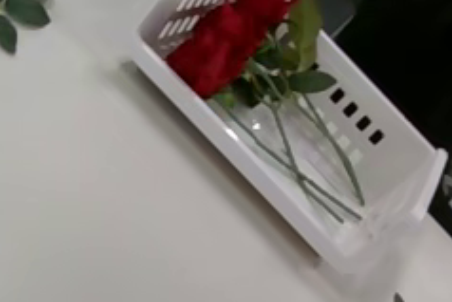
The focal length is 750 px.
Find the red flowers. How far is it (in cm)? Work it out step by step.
Pixel: (225, 33)
Edges: (212, 8), (257, 49)
Apparent size = √((257 - 212)² + (49 - 8)²) = 61 px
True size ≈ 6.9 cm
Depth = focal length · true size / apparent size = 750 · 6.9 / 61 = 84.8 cm
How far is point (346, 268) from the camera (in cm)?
77.0
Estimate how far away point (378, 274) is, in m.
0.89
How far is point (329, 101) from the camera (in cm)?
98.3
